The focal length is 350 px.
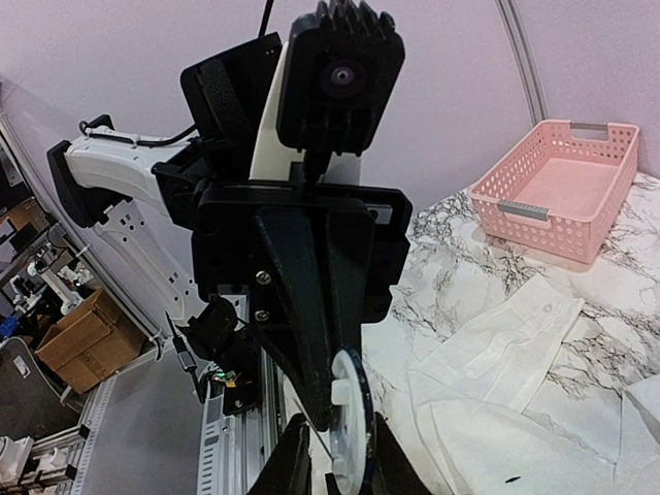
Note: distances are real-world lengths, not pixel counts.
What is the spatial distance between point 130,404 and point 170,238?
1.236ft

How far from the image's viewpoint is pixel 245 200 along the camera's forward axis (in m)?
0.136

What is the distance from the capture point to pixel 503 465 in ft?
0.688

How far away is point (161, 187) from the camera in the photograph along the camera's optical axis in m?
0.259

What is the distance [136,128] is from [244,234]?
550mm

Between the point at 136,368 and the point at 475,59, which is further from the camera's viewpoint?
the point at 136,368

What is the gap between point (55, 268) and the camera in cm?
75.2

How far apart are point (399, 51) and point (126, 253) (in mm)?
438

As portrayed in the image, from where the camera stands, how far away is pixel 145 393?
2.073 ft

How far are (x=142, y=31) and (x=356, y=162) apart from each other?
1.846 feet

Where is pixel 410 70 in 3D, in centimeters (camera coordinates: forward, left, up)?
(59.3, -14.9, 32.9)

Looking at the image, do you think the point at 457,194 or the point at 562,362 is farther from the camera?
the point at 457,194

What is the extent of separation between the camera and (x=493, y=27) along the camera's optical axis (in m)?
0.577

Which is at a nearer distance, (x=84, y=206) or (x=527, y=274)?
(x=84, y=206)

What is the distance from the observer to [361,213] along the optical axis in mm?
142

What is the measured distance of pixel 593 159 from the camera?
1.703ft

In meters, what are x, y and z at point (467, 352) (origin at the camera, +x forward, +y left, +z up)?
(0.381, -0.160, -0.125)

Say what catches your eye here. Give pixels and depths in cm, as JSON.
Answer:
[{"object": "brooch", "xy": [356, 407], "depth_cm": 8.0}, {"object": "pink basket", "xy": [557, 191], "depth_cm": 52.3}]
